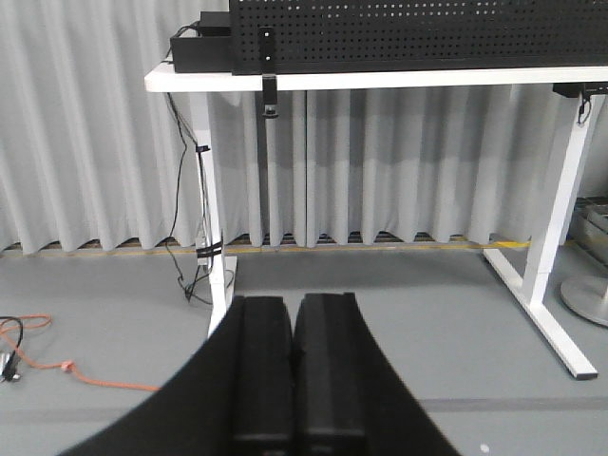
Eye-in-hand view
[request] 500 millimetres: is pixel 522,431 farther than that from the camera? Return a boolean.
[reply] True
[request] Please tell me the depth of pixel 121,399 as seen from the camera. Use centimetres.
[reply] 124.5 centimetres
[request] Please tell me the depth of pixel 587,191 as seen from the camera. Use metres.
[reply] 2.070 metres
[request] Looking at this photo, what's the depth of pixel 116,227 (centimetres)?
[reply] 191.0 centimetres
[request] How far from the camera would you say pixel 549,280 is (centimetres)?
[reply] 173.5 centimetres
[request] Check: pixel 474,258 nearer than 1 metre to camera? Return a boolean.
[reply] False
